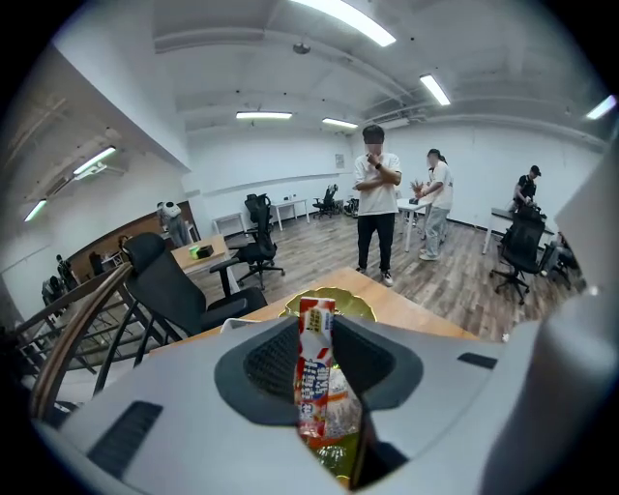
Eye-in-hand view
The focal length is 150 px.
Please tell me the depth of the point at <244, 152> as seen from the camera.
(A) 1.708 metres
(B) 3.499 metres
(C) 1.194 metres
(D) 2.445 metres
(B) 3.499 metres
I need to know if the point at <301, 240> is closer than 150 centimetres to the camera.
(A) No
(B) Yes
(A) No
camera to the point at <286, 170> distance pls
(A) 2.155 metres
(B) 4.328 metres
(B) 4.328 metres
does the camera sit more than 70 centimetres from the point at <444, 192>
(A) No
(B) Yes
(B) Yes
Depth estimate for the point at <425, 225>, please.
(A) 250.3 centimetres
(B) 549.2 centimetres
(A) 250.3 centimetres
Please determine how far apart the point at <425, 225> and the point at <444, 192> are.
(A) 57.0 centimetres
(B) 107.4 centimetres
(B) 107.4 centimetres
